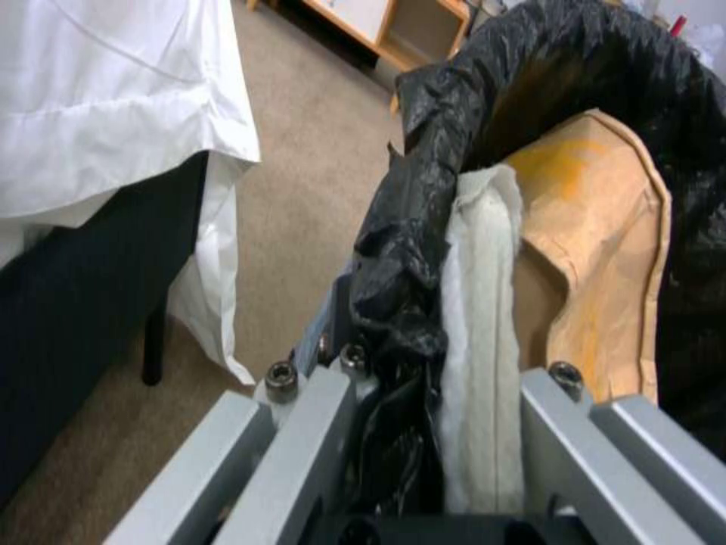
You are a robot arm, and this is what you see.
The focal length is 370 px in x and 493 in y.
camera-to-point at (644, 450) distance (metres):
0.072
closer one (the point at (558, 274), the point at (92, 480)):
point at (558, 274)
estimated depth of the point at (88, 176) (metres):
0.202
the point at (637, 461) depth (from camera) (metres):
0.073
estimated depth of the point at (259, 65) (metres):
1.295
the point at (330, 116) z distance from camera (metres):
1.315
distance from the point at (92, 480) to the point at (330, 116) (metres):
1.081
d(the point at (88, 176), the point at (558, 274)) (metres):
0.233
